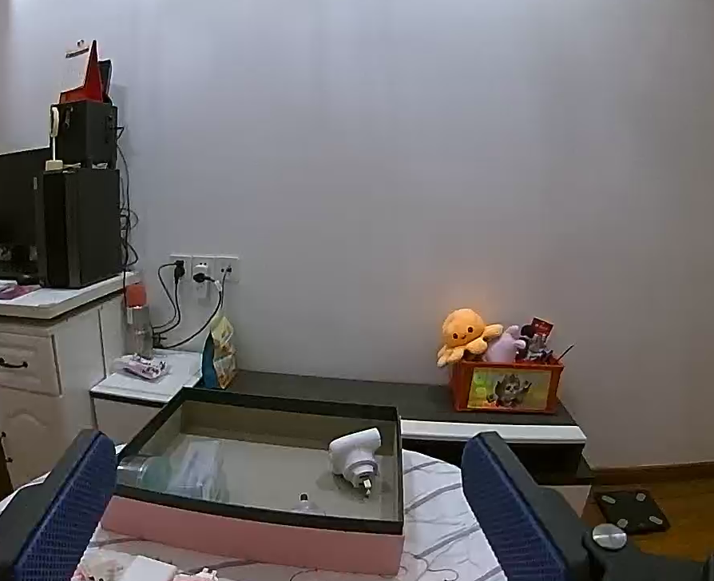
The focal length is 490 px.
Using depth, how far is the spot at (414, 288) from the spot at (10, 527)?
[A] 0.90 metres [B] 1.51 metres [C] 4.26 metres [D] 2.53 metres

[B]

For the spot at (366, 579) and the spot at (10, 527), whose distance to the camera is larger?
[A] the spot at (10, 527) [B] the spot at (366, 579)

[B]

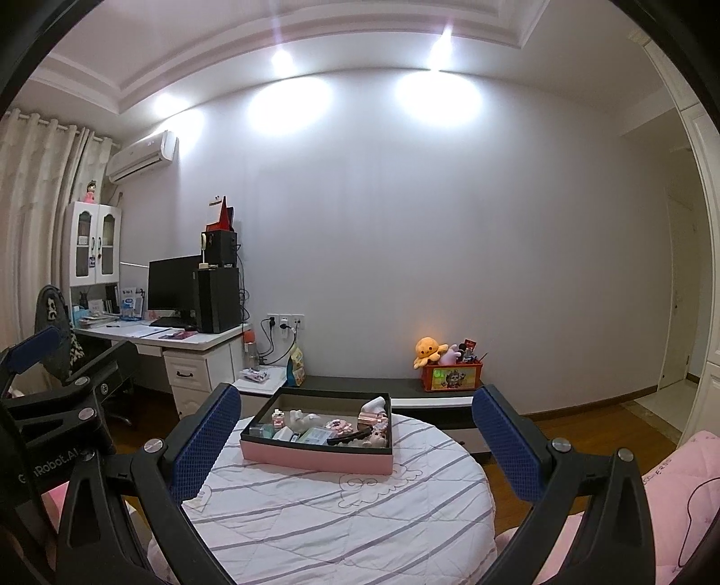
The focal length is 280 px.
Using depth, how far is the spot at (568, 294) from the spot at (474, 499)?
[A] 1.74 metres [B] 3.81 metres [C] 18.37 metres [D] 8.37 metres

[A]

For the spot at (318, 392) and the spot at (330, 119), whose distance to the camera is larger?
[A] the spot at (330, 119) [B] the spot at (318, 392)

[A]

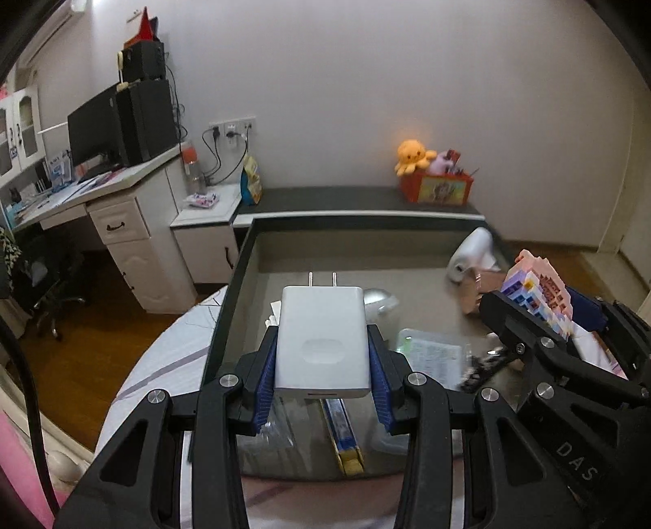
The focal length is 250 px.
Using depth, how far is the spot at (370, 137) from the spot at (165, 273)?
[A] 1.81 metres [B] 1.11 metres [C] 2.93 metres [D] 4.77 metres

[B]

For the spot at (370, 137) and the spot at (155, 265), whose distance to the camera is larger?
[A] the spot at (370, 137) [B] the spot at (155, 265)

[A]

